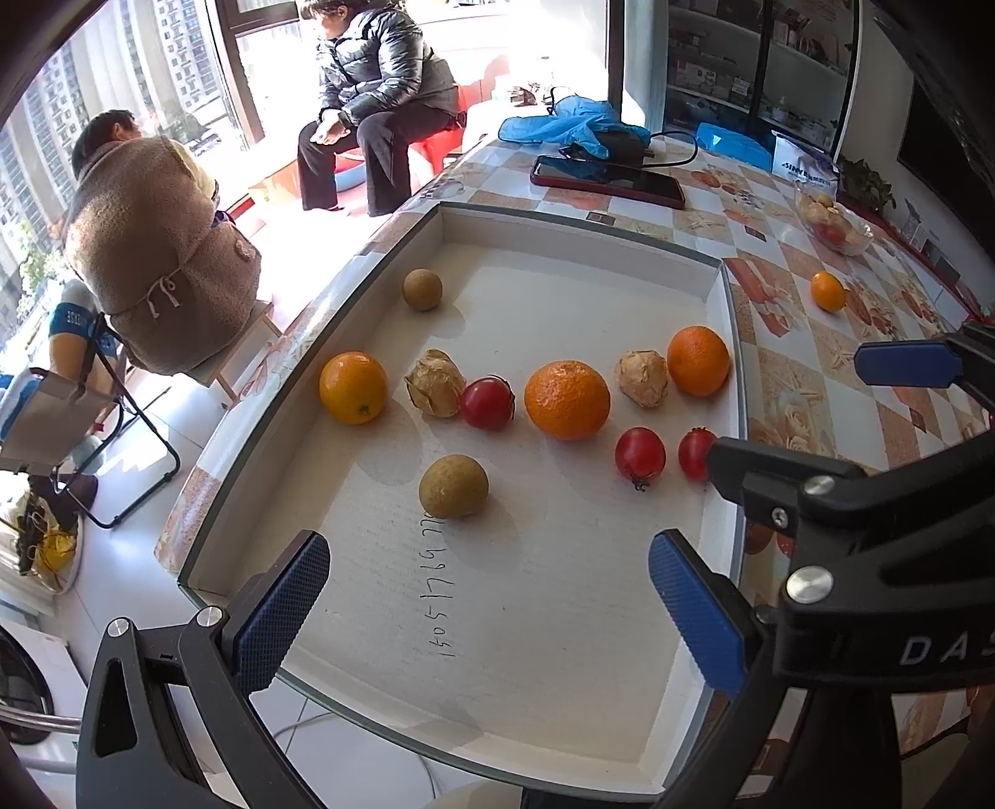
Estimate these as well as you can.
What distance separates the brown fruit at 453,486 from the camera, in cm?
14.4 cm

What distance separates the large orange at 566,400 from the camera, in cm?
15.1 cm

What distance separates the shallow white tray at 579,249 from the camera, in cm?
24.1 cm

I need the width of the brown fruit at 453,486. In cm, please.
2.8 cm

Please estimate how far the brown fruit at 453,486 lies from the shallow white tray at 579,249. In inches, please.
7.5 in

